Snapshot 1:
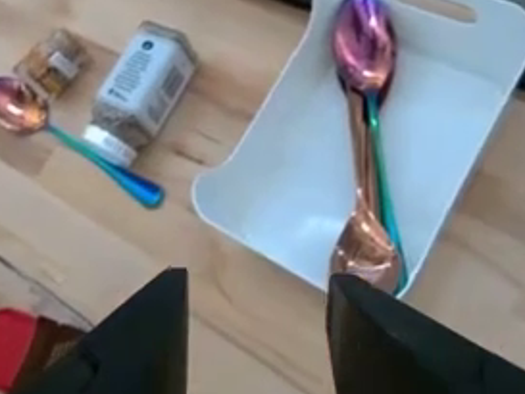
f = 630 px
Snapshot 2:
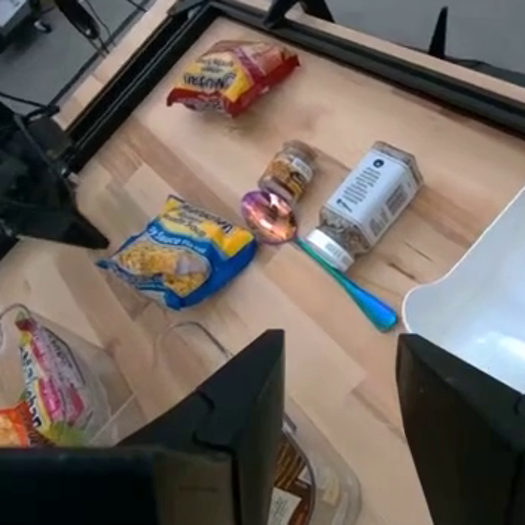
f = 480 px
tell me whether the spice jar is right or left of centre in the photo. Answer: right
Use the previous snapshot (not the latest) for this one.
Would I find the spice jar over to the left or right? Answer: left
